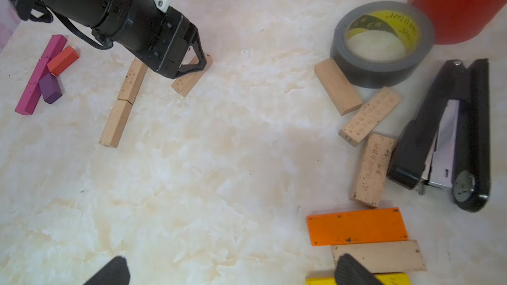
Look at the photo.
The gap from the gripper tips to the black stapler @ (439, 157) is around 9.6 in.
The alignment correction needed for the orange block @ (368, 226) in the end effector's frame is 5.5 in to the right and 3.0 in down.
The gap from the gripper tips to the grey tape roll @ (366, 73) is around 10.7 in.
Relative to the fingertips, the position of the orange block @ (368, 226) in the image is higher.
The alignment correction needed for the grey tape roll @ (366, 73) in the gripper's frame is 6.6 in to the right and 1.8 in up.
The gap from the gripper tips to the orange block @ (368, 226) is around 7.4 in.
